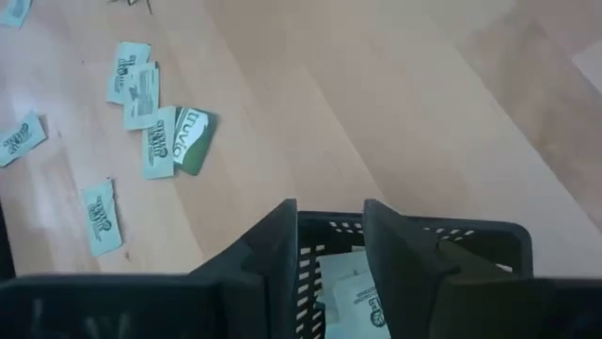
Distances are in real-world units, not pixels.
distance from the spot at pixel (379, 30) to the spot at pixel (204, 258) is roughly 0.217 m
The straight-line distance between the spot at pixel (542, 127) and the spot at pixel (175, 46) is 0.291 m.
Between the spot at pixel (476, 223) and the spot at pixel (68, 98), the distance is 0.363 m.
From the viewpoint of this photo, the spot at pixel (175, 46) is 0.275 m away.
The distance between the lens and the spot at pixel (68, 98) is 0.300 m.
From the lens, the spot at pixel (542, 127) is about 0.189 m away.
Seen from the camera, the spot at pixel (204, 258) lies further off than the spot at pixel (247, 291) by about 0.183 m.
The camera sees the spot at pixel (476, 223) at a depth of 0.142 m.
